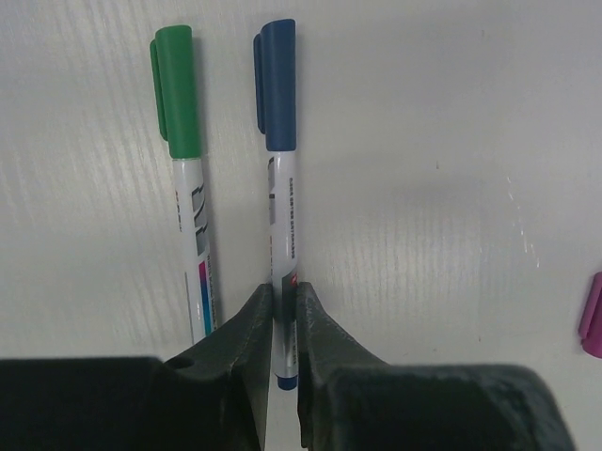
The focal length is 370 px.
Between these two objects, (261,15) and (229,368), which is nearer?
(229,368)

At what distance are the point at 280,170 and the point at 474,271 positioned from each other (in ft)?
0.309

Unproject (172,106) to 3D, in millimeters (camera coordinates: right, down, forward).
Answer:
(-44, -40, 120)

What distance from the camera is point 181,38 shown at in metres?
0.115

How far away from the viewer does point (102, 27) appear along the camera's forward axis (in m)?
0.120

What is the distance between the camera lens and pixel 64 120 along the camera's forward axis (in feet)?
0.415

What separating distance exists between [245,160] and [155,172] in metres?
0.033

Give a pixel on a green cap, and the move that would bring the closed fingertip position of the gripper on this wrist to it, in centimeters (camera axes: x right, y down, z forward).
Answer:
(177, 89), offset (-3.4, -7.0, -3.0)

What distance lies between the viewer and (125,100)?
0.126 m

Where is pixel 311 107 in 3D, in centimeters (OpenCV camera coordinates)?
(0.2, -4.4, 13.3)

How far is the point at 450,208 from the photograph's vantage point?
0.148 metres

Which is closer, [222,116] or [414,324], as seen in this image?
[222,116]

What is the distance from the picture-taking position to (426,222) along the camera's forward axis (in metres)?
0.149

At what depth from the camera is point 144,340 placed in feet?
0.497

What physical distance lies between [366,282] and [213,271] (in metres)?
0.063

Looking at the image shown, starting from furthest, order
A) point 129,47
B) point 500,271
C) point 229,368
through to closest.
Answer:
point 500,271, point 129,47, point 229,368

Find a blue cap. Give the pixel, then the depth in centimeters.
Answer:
[277,85], 12.1 centimeters

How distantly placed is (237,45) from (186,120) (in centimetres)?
3.2

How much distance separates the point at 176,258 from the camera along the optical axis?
0.468 ft
